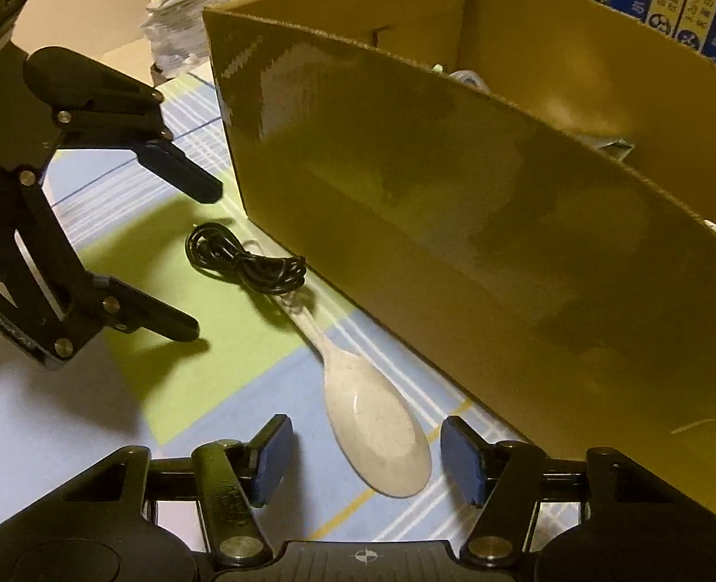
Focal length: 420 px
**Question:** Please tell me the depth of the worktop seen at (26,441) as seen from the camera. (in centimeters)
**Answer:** 15.9 cm

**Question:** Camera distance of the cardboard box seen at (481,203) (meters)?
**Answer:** 0.116 m

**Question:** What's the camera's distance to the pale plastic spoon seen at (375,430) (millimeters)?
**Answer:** 160 mm

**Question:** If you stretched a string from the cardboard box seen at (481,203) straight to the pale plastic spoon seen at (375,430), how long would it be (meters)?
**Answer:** 0.095 m

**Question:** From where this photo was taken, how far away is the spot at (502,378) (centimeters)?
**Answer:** 15.8 cm

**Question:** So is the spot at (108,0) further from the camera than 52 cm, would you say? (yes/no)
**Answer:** Yes

